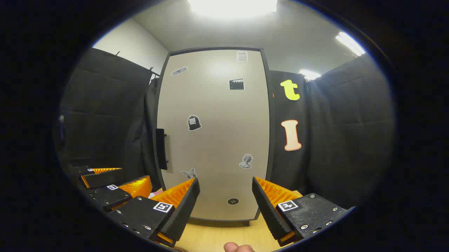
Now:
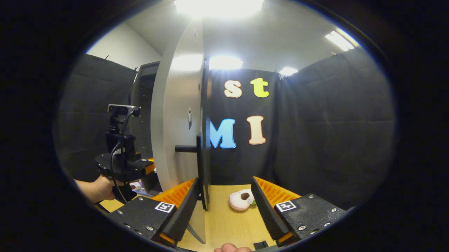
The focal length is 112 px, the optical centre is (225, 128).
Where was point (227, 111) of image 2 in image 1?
hidden
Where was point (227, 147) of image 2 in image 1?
hidden
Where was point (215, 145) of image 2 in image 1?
hidden
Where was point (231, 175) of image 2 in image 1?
hidden
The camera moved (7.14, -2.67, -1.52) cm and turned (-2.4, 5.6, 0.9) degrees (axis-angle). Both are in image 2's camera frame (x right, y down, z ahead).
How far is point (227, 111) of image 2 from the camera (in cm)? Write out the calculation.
Match in image 1: hidden, so can't triangulate
Depth by eye ≈ 96.6 cm
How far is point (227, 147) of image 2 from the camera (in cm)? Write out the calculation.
Match in image 1: hidden, so can't triangulate
Depth by eye ≈ 90.8 cm
